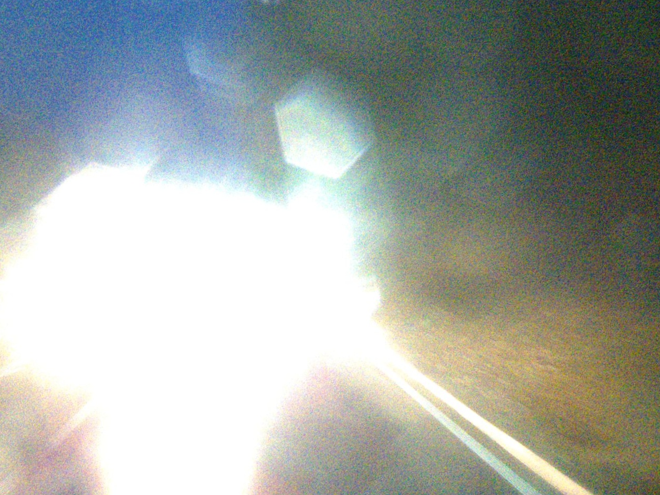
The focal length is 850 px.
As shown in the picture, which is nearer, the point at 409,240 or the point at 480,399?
the point at 480,399

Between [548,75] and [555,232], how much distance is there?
5180 mm

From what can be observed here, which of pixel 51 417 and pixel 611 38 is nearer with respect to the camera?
pixel 51 417

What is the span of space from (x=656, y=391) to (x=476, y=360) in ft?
13.3

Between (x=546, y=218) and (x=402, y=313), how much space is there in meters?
3.49

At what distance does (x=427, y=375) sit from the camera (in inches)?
417

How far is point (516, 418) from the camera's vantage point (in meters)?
8.06

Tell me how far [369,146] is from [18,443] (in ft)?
105

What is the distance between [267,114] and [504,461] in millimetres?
43938

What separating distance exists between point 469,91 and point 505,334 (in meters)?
12.0

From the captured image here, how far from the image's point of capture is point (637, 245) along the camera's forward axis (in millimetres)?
11904

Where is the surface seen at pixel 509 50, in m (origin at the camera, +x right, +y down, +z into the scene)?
(3.71, -3.89, 17.84)

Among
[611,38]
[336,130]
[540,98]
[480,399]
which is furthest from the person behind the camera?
[336,130]

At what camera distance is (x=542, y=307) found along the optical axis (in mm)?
12555

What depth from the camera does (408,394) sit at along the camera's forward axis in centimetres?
997

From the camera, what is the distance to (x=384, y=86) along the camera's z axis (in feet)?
104

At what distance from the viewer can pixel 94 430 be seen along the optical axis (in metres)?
7.51

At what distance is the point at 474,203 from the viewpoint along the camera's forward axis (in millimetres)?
21720

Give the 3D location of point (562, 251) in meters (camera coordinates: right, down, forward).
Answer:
(3.77, 0.06, 14.02)

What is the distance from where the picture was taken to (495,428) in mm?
7630

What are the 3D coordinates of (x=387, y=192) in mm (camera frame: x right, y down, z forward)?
(2503, -2316, 37584)

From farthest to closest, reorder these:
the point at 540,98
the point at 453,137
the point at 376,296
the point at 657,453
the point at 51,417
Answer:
1. the point at 453,137
2. the point at 376,296
3. the point at 540,98
4. the point at 51,417
5. the point at 657,453

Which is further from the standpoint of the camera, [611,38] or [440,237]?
[440,237]
